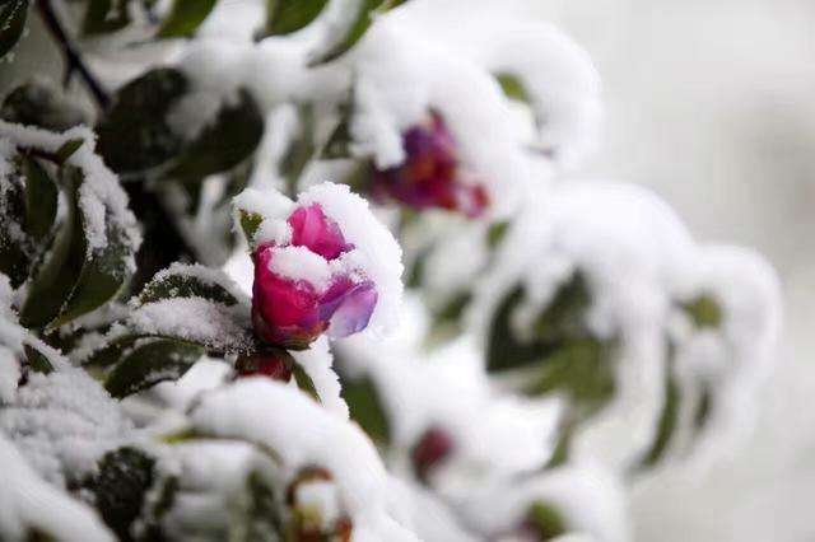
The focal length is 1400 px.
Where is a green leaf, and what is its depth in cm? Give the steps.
Pixel: (77, 267)
Opposite edges: (51, 328), (106, 209)
Span in pixels = √((106 - 51)² + (328 - 209)²) = 131 px
Real span ≈ 3.4 cm
Depth = focal length × real span / span in pixels = 1400 × 3.4 / 131 = 36.3 cm
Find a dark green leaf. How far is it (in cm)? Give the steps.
Pixel: (57, 265)
Opposite edges: (38, 327), (80, 173)
Span in pixels = √((80 - 38)² + (327 - 173)²) = 160 px
Real span ≈ 4.2 cm
Depth = focal length × real span / span in pixels = 1400 × 4.2 / 160 = 36.8 cm
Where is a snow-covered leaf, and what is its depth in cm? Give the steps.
Pixel: (190, 285)
Opposite edges: (145, 285), (234, 285)
Span in pixels = 234 - 145 = 89 px
Real span ≈ 2.2 cm
Depth = focal length × real span / span in pixels = 1400 × 2.2 / 89 = 34.6 cm
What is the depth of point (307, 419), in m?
0.29
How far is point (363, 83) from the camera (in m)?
0.46
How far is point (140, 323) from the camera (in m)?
0.34
